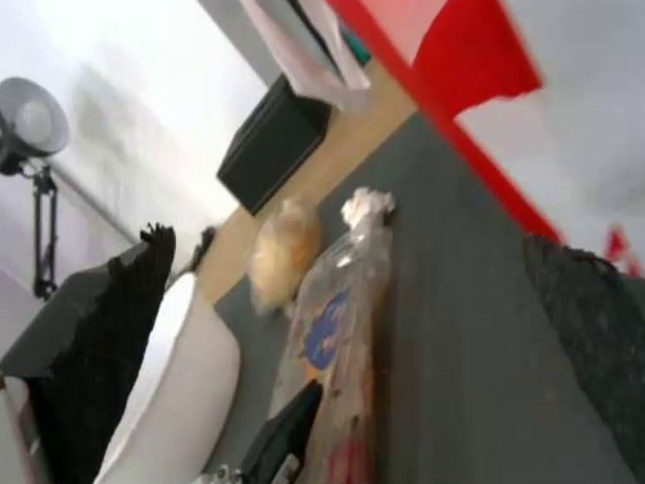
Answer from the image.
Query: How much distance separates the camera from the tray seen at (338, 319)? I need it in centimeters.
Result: 34.1 centimeters
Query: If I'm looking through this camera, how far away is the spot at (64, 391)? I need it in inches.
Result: 3.1 inches
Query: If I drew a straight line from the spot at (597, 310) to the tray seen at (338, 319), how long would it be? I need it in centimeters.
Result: 25.6 centimeters
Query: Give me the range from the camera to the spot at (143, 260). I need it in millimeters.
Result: 109 millimeters
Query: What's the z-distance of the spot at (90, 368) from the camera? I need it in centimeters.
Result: 8.6 centimeters
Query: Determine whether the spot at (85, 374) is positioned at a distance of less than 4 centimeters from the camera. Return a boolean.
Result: False
